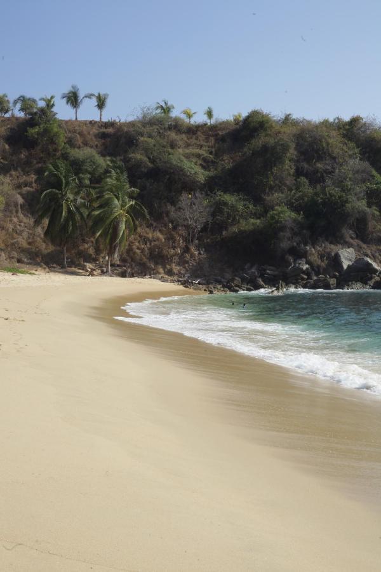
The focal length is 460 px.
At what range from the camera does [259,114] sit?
45781 millimetres

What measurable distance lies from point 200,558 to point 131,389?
11.9 ft

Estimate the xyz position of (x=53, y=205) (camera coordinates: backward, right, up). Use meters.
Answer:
(-32.50, -9.67, 5.65)

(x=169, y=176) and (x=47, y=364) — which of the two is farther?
(x=169, y=176)

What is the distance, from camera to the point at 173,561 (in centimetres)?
239

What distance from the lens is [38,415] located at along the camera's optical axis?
412 cm

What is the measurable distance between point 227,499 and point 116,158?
42.1 m

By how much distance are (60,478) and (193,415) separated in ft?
7.90

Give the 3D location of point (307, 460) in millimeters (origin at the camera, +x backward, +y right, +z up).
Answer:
(-4266, 1075, -1608)

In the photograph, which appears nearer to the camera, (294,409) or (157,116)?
(294,409)

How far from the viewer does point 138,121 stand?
4622 centimetres

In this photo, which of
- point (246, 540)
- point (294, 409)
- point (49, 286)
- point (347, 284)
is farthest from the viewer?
point (347, 284)

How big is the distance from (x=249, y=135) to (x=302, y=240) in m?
15.2

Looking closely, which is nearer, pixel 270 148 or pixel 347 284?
pixel 347 284

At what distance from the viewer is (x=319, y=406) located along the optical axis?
6203 millimetres

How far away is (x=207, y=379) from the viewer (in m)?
7.29

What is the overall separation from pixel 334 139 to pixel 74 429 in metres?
45.4

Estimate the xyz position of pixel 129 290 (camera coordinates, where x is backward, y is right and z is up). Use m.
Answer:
(-25.92, -3.40, -0.23)

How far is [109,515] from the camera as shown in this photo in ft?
8.86

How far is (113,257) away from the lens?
3422 cm

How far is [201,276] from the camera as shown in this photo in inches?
1409

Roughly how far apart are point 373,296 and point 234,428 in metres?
23.1

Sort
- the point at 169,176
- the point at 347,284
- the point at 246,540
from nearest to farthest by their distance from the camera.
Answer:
the point at 246,540
the point at 347,284
the point at 169,176
